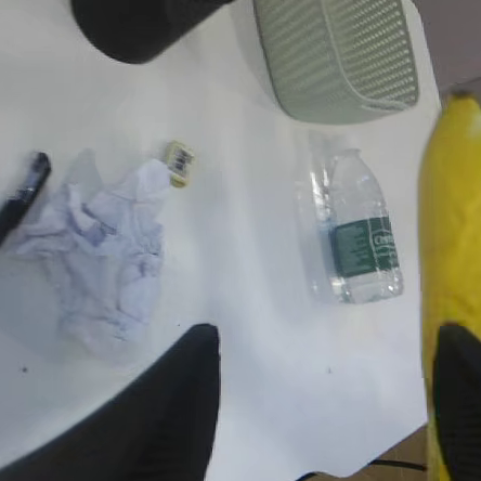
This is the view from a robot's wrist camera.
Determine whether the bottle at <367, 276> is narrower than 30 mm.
no

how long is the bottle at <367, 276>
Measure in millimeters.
151 mm

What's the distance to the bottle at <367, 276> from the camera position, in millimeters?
511 mm

